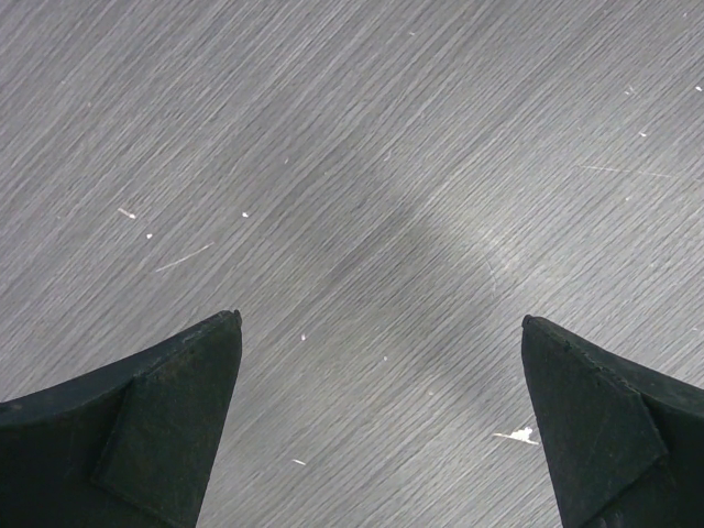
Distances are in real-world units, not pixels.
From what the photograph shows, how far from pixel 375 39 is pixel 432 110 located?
4.7 cm

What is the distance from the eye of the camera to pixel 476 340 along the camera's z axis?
9.62 inches

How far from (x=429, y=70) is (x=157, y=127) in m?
0.15

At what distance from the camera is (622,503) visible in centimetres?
8.3

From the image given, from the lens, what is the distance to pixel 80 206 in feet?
0.90

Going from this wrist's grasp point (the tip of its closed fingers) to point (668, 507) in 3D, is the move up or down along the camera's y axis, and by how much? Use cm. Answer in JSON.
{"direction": "down", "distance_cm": 1.9}

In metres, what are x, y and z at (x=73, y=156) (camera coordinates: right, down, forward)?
(-0.154, -0.059, 0.273)

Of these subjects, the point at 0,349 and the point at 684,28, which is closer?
the point at 684,28

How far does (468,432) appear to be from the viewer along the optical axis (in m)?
0.25

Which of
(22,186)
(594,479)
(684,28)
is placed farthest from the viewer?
(22,186)

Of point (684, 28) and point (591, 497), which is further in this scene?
point (684, 28)

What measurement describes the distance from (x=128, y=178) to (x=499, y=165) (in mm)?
200

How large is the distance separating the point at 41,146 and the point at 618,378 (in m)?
0.30

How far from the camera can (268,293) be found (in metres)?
0.26

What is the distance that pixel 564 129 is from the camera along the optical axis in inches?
9.15

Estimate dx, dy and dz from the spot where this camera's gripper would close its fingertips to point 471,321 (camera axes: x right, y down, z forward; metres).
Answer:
(0.053, 0.011, 0.095)

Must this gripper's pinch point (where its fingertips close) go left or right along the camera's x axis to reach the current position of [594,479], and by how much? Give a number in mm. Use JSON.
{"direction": "right", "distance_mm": 41}

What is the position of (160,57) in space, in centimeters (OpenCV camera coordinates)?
(-10.3, -11.1, 26.3)

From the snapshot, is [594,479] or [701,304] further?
[701,304]

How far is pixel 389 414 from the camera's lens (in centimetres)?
25.3

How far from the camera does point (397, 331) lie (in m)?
0.25

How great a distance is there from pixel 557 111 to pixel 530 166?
3.0cm

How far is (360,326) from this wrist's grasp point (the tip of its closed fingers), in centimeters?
10.5

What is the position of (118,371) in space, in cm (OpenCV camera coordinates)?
(-4.7, 2.2, 9.9)

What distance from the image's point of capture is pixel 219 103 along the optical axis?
0.851 feet

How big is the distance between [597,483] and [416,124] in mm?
192

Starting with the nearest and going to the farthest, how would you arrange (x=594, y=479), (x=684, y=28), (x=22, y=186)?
(x=594, y=479) → (x=684, y=28) → (x=22, y=186)
